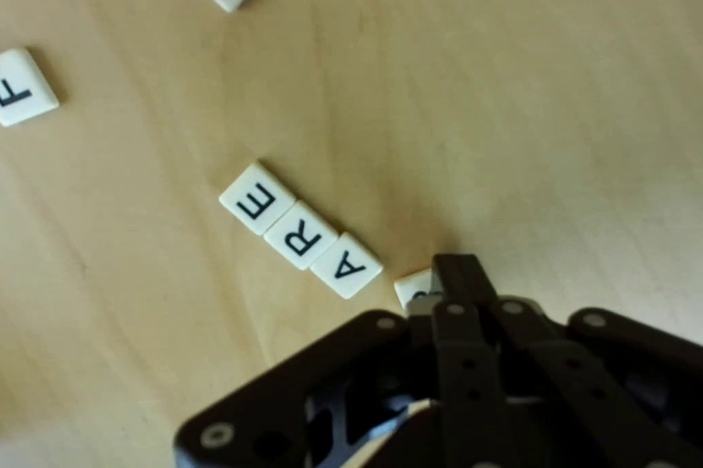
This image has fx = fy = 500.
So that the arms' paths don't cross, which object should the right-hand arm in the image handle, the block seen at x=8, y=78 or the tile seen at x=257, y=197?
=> the tile
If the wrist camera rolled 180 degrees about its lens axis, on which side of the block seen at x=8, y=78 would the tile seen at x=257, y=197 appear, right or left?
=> left
